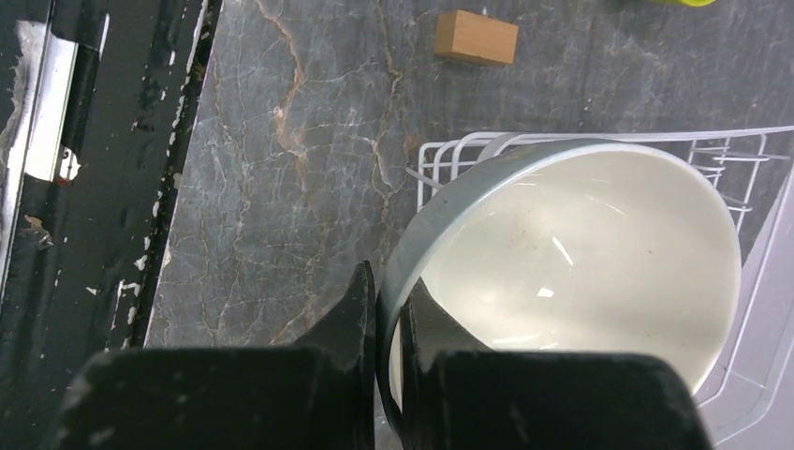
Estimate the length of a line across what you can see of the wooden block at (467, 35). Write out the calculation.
Physical span ≈ 5.4 cm
Endpoints: (437, 30), (515, 45)
Span in the image = √((515 − 437)² + (45 − 30)²) = 79 px
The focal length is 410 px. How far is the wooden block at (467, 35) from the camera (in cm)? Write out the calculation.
Depth = focal length × physical span ÷ span in the image = 410 × 5.4 ÷ 79 = 28.0 cm
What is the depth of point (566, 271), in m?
0.17
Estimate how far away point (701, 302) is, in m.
0.14
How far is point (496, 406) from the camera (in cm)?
3.1
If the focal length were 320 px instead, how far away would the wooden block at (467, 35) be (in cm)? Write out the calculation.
Depth = focal length × physical span ÷ span in the image = 320 × 5.4 ÷ 79 = 21.9 cm
